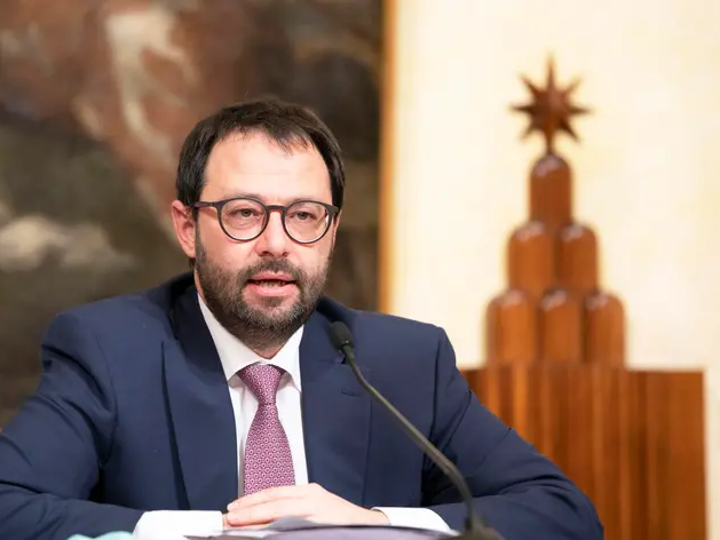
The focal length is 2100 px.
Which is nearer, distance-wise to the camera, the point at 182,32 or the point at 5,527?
the point at 5,527

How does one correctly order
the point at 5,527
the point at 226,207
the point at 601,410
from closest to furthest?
the point at 5,527, the point at 226,207, the point at 601,410

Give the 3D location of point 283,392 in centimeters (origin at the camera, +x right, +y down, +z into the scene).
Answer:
(-14, 22, 384)

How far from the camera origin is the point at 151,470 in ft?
11.6

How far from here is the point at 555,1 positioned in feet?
21.4

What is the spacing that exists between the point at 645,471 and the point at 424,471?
6.57 ft

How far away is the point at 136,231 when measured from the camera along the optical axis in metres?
5.97

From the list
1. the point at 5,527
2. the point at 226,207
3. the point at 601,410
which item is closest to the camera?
the point at 5,527

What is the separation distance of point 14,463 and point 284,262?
65 cm

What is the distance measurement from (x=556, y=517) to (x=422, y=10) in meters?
3.25

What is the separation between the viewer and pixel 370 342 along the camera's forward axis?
399cm

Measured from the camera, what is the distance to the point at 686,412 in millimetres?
5860

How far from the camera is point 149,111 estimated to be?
19.7 ft

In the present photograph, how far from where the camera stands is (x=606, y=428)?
583 cm

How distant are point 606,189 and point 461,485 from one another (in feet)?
13.2

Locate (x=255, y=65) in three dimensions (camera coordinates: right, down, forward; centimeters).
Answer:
(-31, -60, 615)

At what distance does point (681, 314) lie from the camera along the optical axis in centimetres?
631

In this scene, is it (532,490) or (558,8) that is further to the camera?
(558,8)

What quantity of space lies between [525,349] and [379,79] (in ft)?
3.06

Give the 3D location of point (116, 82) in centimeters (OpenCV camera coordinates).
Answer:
(-69, -53, 597)

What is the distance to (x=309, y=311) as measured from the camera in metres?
3.77

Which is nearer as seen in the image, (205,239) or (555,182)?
(205,239)

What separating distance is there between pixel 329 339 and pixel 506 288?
2.26 metres
